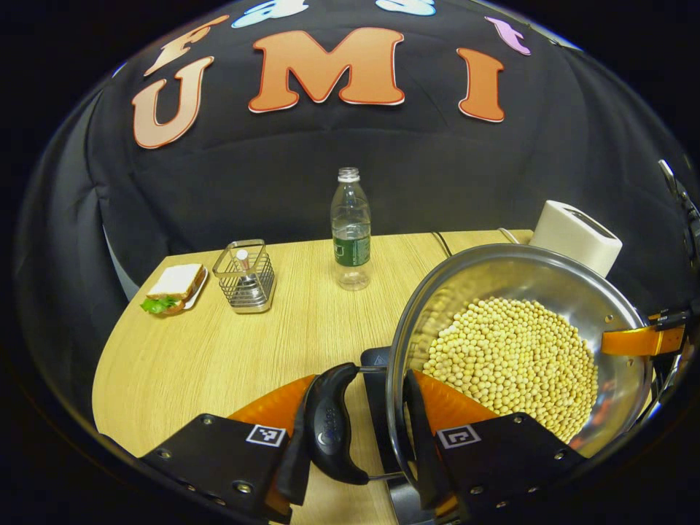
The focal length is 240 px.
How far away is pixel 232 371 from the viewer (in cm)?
20.2

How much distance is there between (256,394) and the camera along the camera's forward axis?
0.179 meters

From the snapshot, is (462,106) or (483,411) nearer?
(483,411)

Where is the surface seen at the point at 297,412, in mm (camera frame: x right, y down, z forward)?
(-25, 76, 83)

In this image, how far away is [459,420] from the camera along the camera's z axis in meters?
0.069

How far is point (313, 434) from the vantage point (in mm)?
72

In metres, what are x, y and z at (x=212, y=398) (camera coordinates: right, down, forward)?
(-0.145, 0.157, 0.170)

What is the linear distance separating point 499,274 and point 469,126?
0.448 metres

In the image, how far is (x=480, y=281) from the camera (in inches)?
7.29

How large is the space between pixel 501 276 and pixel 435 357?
107mm

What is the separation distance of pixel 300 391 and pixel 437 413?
7.1 centimetres

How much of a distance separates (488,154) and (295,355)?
23.75 inches

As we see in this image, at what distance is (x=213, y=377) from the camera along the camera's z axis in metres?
0.193

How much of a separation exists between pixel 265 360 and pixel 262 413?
156 mm

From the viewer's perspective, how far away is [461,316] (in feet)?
0.608

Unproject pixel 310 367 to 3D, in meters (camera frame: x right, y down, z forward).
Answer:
(-0.040, 0.120, 0.210)

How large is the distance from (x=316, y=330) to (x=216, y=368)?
0.130 metres

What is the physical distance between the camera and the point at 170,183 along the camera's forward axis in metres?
0.421

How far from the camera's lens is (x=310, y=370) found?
208 mm
